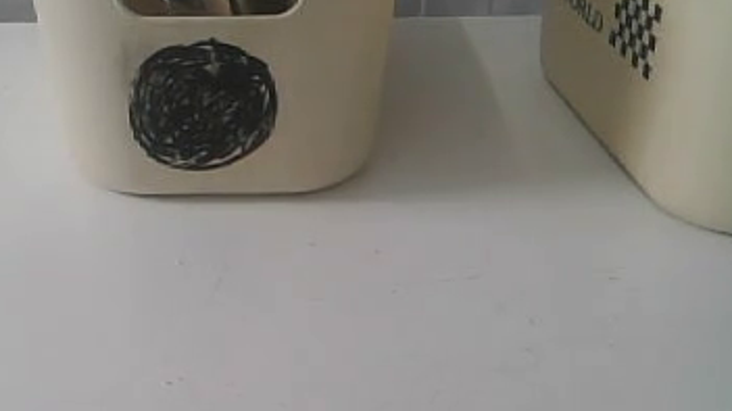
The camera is 9.7 inches above the table.
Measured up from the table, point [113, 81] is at 2.6 inches.
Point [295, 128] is 1.6 inches above the table.
